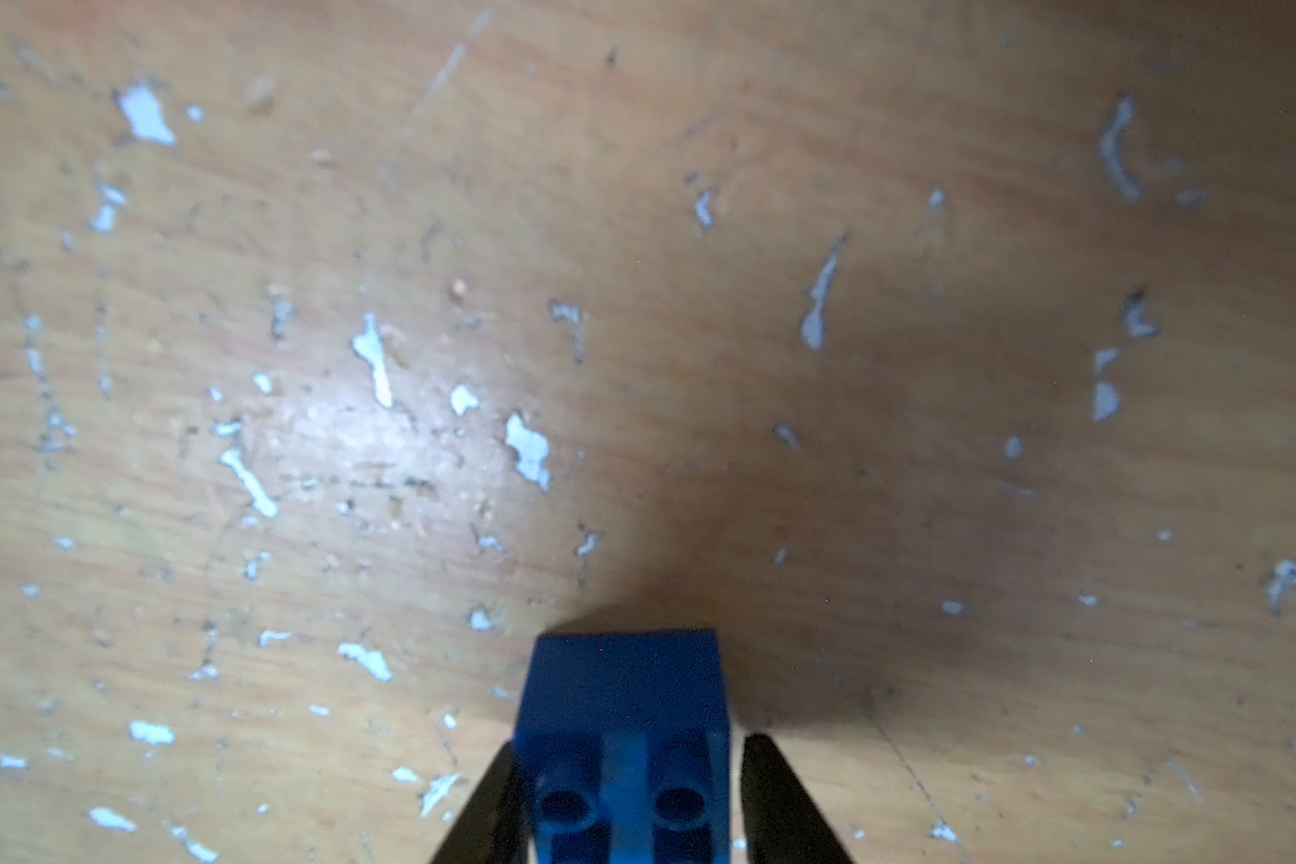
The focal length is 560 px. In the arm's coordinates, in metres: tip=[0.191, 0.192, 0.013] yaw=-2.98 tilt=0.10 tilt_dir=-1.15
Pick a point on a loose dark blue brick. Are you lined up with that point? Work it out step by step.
Loose dark blue brick: pixel (624, 734)
Going straight down, the gripper lands at: (624, 770)
Error right in the image ≈ 0.000 m
Error up in the image ≈ 0.018 m
Image right, in the arm's axes = (cos(yaw), sin(yaw)) = (cos(-2.98), sin(-2.98)) = (-0.987, -0.161)
Image up, in the arm's axes = (-sin(yaw), cos(yaw)) = (0.161, -0.987)
Move = error right × image right + error up × image up = 0.000 × (-0.987, -0.161) + 0.018 × (0.161, -0.987) = (0.003, -0.018) m
Target = tip + move = (0.191, 0.192) + (0.003, -0.018) = (0.194, 0.174) m
Distance to move = √(0.003² + (-0.018)²) = 0.018 m
Lined up (within 0.02 m)? 0.018 < 0.02, so yes
